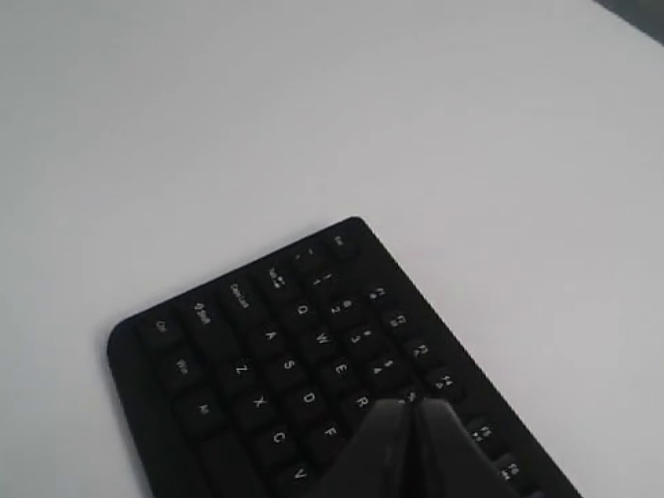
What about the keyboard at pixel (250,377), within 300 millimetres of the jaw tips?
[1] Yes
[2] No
[1] Yes
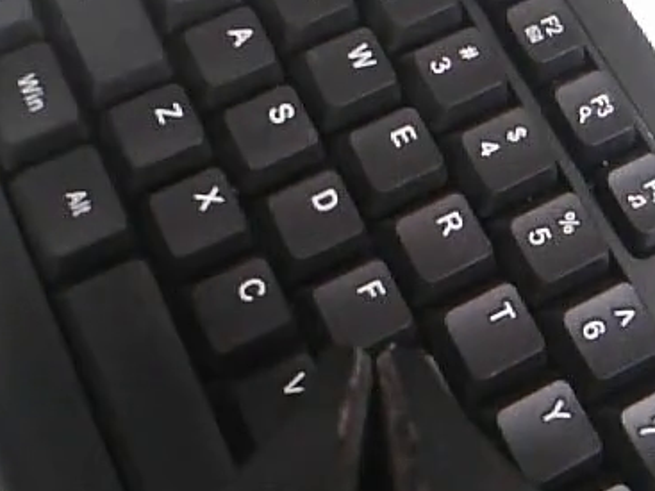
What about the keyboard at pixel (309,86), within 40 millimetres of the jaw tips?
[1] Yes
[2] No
[2] No
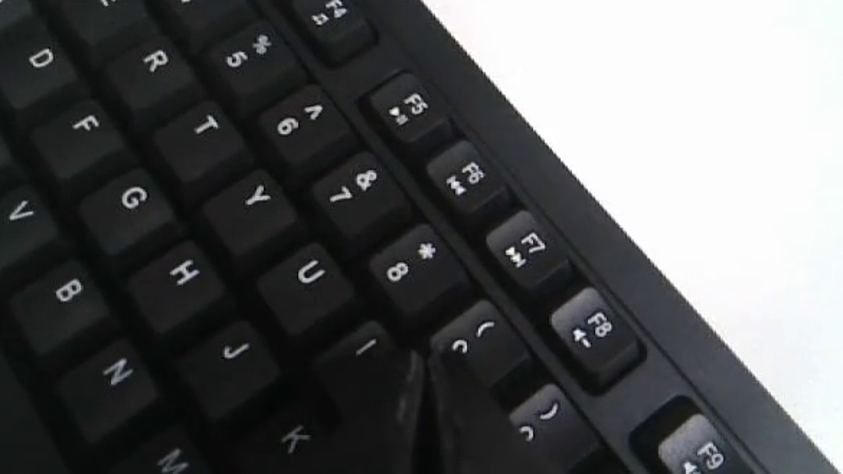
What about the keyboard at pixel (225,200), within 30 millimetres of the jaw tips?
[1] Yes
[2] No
[2] No
